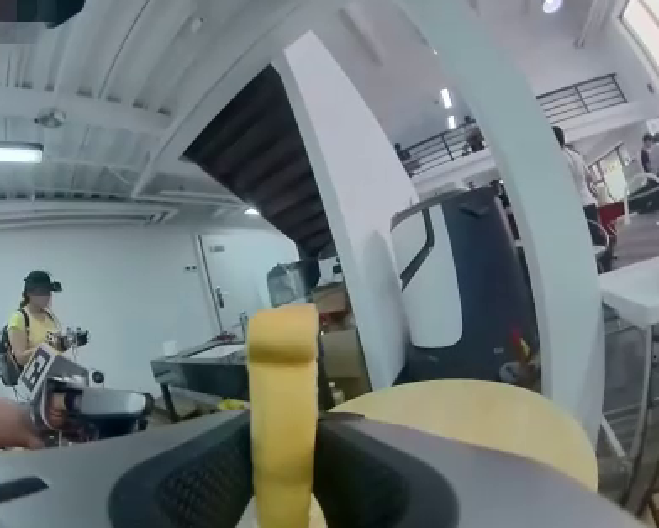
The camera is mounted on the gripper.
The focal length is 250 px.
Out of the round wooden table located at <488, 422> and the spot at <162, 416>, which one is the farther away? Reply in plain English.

The spot at <162, 416>.

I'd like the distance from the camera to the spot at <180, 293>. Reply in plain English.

Depth: 314 cm.

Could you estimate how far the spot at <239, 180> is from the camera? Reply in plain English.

I'd estimate 261 cm.

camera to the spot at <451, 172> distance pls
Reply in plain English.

Approximately 548 cm.

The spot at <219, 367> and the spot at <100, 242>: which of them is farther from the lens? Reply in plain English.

I'd go with the spot at <100, 242>.

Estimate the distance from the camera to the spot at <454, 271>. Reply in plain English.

127 cm from the camera.

